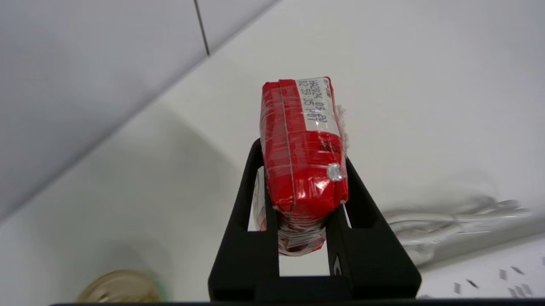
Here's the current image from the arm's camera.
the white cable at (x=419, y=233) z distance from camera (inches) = 10.4
